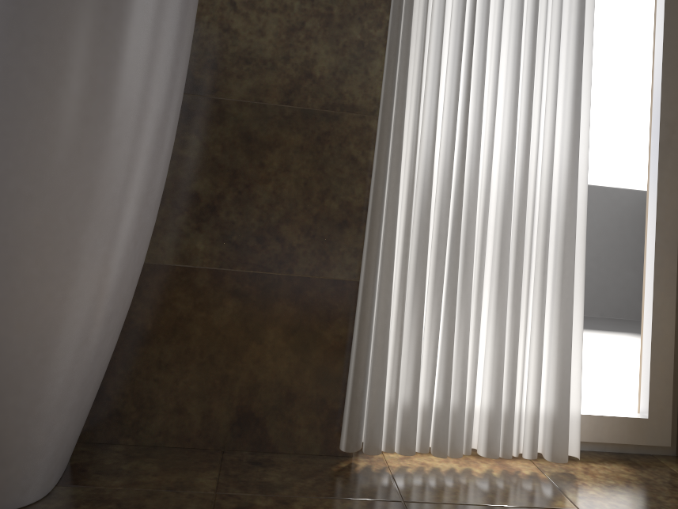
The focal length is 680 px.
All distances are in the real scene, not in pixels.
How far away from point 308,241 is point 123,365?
44 centimetres

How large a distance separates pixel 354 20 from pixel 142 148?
597 millimetres

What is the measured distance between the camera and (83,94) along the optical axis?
102cm

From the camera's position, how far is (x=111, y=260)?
3.71 feet

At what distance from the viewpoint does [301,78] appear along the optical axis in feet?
4.78

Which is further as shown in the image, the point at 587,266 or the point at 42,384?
the point at 587,266

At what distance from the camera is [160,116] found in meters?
1.14

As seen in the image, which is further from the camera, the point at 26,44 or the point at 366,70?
the point at 366,70

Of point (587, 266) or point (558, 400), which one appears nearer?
point (558, 400)

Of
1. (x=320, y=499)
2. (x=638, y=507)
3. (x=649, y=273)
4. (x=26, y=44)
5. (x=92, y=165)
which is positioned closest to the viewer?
(x=26, y=44)

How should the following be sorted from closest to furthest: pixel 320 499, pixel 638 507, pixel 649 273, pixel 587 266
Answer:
pixel 320 499 < pixel 638 507 < pixel 649 273 < pixel 587 266

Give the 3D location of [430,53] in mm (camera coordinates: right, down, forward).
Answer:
(200, -432, 1435)

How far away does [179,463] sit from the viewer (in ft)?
4.66

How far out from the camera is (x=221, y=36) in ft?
4.69

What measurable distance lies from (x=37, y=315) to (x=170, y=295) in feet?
1.34

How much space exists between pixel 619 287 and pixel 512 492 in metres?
3.19

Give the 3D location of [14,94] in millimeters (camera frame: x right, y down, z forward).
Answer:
(-472, -230, 985)

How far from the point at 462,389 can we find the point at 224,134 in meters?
0.73

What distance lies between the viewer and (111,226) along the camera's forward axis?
1.11 m

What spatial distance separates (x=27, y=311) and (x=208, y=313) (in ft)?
1.51

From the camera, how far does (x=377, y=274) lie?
1471 mm

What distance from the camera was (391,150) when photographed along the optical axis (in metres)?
1.45

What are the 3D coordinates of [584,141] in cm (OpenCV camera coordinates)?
(56, -25, 152)
